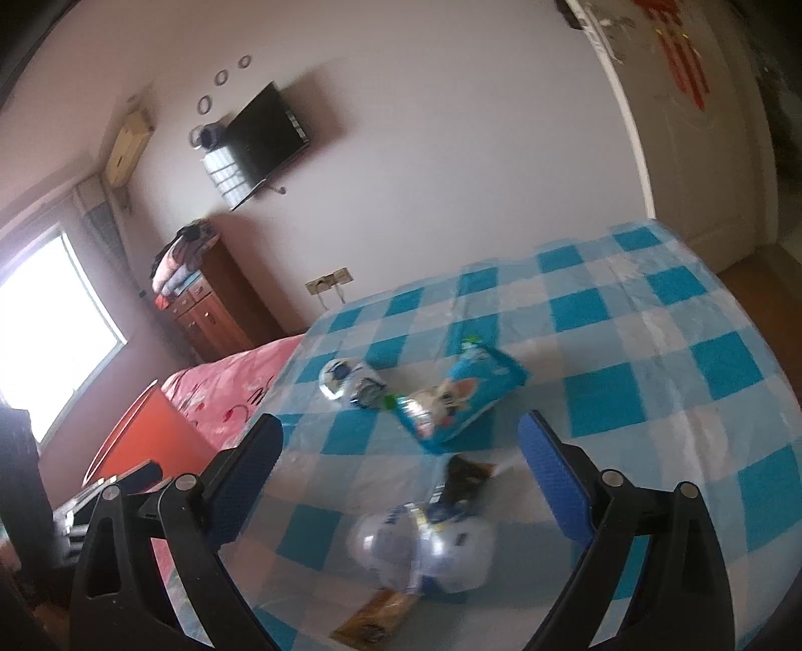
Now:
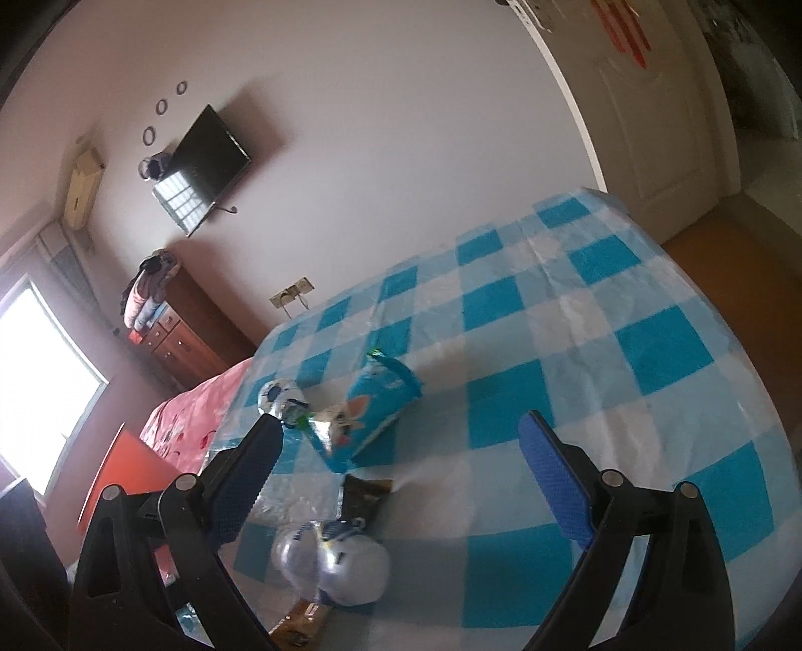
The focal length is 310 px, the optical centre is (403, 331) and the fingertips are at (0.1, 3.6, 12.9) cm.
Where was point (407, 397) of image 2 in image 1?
[512, 384]
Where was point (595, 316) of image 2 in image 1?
[673, 332]
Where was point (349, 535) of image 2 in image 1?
[462, 517]
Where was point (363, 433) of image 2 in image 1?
[466, 416]
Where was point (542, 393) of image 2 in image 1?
[635, 392]
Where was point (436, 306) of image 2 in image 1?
[523, 307]
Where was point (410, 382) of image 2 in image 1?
[516, 371]
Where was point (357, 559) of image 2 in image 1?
[478, 541]
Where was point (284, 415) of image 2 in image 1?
[359, 394]
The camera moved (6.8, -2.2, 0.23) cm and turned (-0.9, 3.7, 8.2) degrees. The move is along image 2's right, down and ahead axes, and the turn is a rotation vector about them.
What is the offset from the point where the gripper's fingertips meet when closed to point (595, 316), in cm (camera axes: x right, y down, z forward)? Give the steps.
Match in image 1: (673, 332)
Lens distortion: too large to triangulate
Depth by eye ≈ 19.4 cm
Right of the camera ≈ 14.0 cm
Down from the camera ≈ -1.1 cm
From the fingertips = (right, down, depth) - fingertips = (14.0, -1.1, 19.4) - (0.1, 3.6, 12.9) = (13.9, -4.7, 6.5) cm
Between the fingers? no
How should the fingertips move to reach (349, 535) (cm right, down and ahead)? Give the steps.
Match in image 1: (462, 517)
Lens distortion: too large to triangulate
Depth by eye ≈ 14.7 cm
Right of the camera ≈ -3.1 cm
Down from the camera ≈ 11.7 cm
From the fingertips = (right, down, depth) - fingertips = (-3.1, 11.7, 14.7) - (0.1, 3.6, 12.9) = (-3.2, 8.1, 1.8) cm
Between the fingers? no
